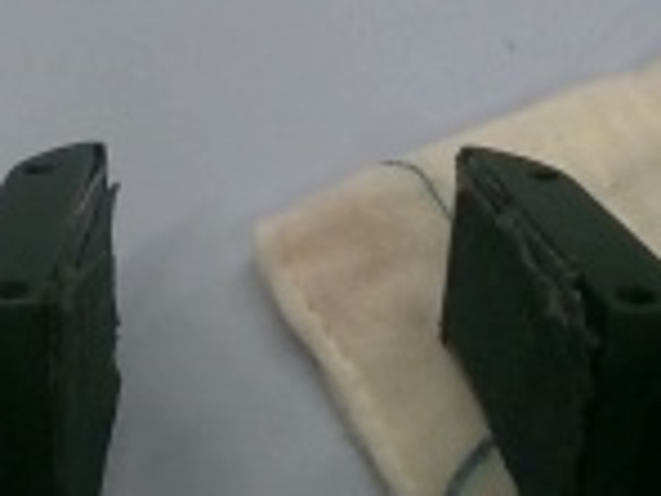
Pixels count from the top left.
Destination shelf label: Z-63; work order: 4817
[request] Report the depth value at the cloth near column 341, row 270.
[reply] 12.2 centimetres
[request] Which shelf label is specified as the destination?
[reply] Z-63
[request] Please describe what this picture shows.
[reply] Two dark gripper jaws are positioned over a cream-coloured piece of fabric with a brownish stain and dark curved lines, lying on a pale grey surface.
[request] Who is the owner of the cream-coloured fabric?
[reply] The photo cannot show that.
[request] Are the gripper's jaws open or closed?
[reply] Open
